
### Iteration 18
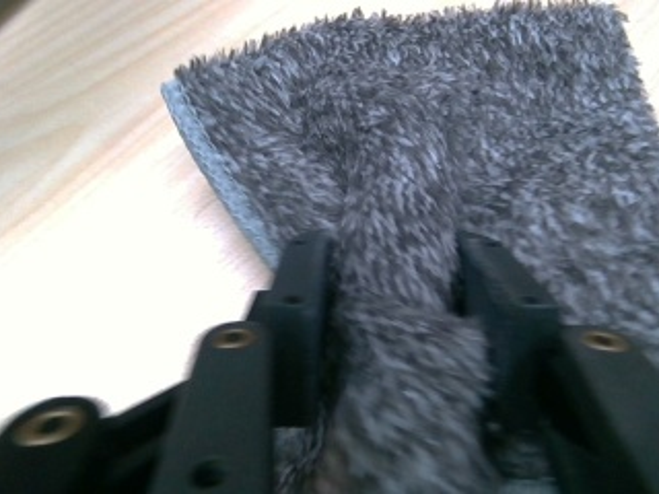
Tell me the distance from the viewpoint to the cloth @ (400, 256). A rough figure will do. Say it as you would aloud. Ninety-six millimetres.

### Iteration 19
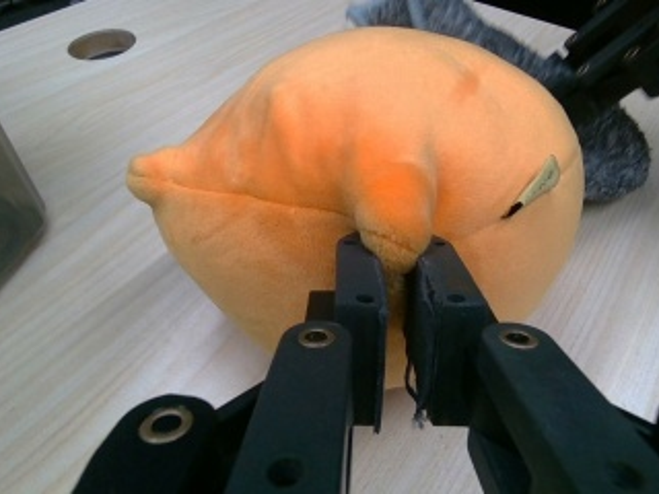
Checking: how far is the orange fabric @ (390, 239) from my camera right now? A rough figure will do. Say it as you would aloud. Ninety millimetres.
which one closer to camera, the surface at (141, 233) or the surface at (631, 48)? The surface at (631, 48).
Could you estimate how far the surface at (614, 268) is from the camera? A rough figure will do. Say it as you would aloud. Two hundred one millimetres.
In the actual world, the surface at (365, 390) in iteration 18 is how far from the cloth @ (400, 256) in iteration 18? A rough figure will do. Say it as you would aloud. Thirty-one millimetres.
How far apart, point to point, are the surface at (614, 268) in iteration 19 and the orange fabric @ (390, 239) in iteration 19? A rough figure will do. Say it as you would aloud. One hundred sixty-four millimetres.

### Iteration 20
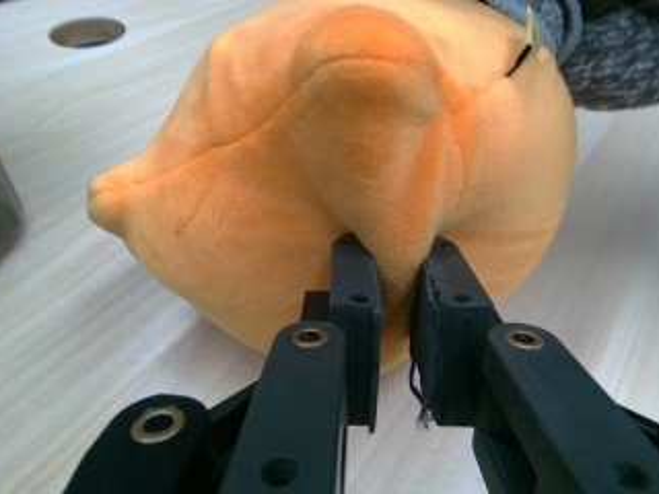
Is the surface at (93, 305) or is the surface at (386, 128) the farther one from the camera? The surface at (93, 305).
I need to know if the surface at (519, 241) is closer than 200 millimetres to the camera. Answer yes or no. Yes.
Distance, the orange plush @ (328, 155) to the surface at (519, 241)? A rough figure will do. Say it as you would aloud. Sixty-three millimetres.

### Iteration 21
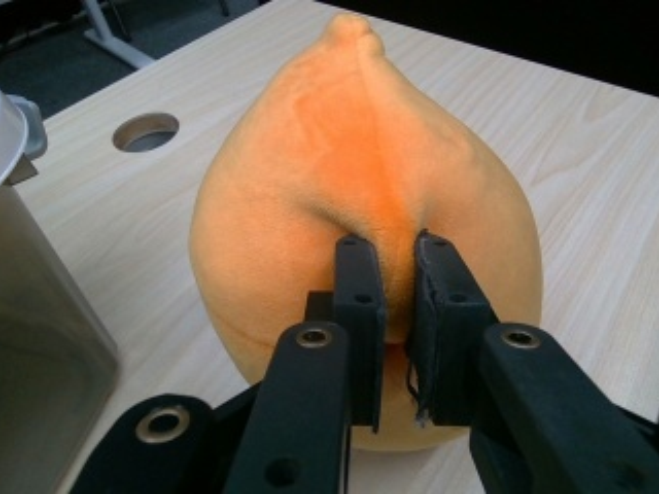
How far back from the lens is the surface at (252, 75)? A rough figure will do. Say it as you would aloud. Three hundred eighty-seven millimetres.
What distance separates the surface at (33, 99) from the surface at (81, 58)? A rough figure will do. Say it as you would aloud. Two hundred eighty-seven millimetres.
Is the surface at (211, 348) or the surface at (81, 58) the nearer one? The surface at (211, 348).

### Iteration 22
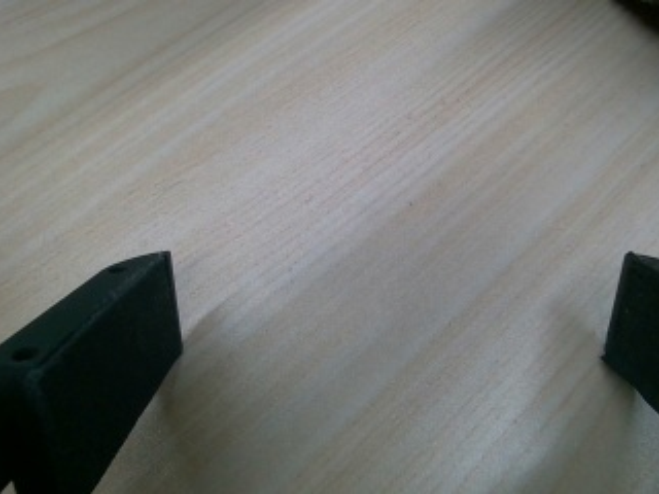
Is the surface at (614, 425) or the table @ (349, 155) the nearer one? The surface at (614, 425).
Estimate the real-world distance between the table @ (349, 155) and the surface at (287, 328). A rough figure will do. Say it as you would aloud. Fifty millimetres.
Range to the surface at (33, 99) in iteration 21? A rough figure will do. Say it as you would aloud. One thousand six hundred twenty-one millimetres.
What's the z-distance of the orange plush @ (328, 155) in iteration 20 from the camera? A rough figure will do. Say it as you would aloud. Ninety-one millimetres.
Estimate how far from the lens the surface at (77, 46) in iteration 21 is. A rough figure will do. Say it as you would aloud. One thousand eight hundred sixty-four millimetres.
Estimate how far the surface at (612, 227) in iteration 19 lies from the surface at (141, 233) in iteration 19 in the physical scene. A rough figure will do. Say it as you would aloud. Two hundred thirty-five millimetres.
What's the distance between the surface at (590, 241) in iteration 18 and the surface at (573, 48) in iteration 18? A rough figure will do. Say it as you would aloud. Seventy-one millimetres.
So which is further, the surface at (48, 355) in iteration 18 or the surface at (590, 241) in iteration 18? The surface at (48, 355) in iteration 18.
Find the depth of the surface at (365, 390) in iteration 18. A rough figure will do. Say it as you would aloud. Seventy-six millimetres.
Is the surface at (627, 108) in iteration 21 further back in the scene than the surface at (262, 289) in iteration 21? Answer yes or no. Yes.
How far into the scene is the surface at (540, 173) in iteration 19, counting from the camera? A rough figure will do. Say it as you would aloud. One hundred seven millimetres.
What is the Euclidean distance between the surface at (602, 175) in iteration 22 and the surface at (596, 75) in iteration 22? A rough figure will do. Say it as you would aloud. Thirty-seven millimetres.
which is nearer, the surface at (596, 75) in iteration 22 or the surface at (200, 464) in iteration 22 The surface at (200, 464) in iteration 22.
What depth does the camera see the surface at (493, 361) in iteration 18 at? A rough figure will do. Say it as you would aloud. Seventy-six millimetres.
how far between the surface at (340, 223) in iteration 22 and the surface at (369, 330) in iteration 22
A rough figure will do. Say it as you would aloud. Twenty-eight millimetres.
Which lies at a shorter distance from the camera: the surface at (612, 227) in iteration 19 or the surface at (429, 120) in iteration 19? The surface at (429, 120) in iteration 19.
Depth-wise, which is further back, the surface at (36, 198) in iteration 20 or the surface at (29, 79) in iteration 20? The surface at (29, 79) in iteration 20.
